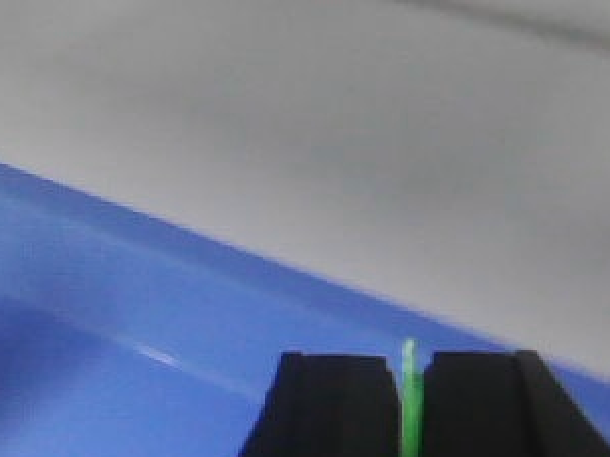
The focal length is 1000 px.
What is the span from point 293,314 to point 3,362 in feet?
0.28

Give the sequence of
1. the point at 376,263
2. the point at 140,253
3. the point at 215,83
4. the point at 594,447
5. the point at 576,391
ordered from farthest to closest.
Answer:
1. the point at 215,83
2. the point at 376,263
3. the point at 140,253
4. the point at 576,391
5. the point at 594,447

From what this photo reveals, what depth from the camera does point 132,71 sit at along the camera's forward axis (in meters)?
0.41

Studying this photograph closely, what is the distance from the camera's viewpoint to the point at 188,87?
394mm

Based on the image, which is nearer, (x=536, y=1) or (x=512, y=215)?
(x=512, y=215)

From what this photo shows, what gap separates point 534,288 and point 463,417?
0.20 metres

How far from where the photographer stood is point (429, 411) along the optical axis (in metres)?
0.10

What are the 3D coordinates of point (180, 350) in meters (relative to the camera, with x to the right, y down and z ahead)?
(-0.033, 0.033, 0.276)

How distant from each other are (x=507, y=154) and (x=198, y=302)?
0.436 feet

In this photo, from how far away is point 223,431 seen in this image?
260 millimetres

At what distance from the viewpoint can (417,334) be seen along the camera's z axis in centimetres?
24.6

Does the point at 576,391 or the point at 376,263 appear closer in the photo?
the point at 576,391

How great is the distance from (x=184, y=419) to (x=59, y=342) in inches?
1.89

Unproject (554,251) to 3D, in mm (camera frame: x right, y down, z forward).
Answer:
(77, 7, 304)

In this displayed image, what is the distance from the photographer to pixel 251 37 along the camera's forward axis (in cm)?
42.1

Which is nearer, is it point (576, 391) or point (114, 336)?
point (576, 391)

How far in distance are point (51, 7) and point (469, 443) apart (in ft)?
1.31

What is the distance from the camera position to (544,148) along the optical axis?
345 millimetres

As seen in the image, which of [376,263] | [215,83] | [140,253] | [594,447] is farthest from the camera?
[215,83]

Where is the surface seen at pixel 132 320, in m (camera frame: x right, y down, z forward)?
(-0.047, 0.025, 0.282)

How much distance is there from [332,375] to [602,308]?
19.1 cm

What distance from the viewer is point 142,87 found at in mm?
397

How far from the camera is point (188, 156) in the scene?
1.175 feet
